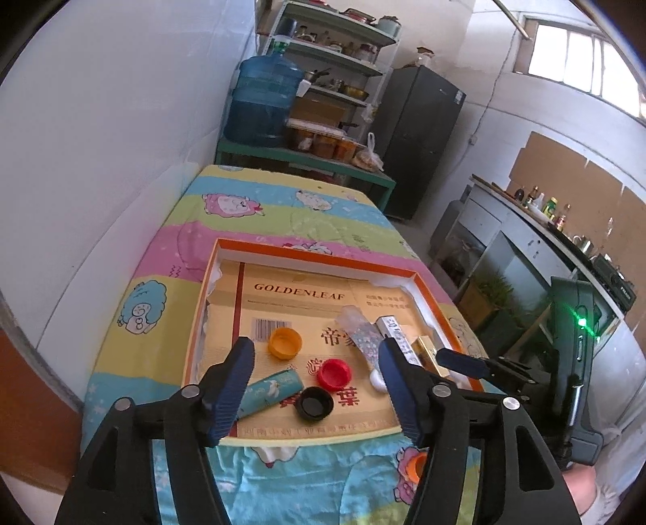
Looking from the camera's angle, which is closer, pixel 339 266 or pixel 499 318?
pixel 339 266

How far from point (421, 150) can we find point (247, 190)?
1.969 m

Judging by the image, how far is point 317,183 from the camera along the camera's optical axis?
0.714m

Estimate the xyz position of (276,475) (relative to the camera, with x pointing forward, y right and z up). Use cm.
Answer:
(14.1, -3.1, -14.8)

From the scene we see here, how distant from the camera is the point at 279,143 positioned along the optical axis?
3.078 ft

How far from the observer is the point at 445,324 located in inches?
11.98

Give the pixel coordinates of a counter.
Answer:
(545, 242)

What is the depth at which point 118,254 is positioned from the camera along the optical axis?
20.0 centimetres

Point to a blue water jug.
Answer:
(263, 105)

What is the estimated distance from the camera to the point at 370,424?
0.645 ft

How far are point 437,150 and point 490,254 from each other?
1241 mm

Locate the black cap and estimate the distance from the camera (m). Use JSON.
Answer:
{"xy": [315, 404], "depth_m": 0.193}

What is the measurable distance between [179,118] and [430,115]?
83.50 inches

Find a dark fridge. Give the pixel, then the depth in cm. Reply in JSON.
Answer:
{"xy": [420, 137], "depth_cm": 179.5}

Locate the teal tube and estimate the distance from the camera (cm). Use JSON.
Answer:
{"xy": [271, 391], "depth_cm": 18.5}

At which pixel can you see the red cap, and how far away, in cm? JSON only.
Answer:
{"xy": [334, 374], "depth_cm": 22.2}

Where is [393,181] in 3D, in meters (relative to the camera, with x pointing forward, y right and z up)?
(1.088, 0.354, 0.451)

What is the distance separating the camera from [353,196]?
71.9cm

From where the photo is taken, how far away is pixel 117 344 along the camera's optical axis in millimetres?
169

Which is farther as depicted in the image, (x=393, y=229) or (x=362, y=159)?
(x=362, y=159)

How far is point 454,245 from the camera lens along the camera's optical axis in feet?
4.920

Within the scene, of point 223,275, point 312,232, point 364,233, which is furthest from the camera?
point 364,233

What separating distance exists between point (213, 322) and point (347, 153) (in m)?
1.061
